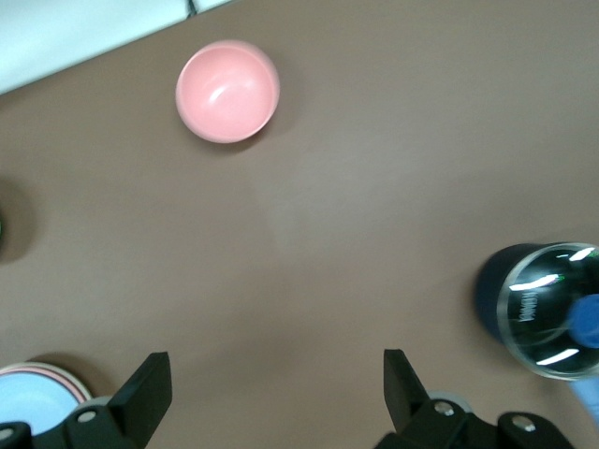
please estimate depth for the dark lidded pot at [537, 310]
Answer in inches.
Close to 17.2 in.
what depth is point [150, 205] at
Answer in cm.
It's 54.2 cm away.
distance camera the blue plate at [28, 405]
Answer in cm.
Somewhere near 51.0 cm.
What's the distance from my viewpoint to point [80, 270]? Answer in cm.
54.2 cm from the camera.
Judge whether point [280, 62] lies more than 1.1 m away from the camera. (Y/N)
N
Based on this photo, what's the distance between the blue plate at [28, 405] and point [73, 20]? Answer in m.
Best guess: 0.555 m.
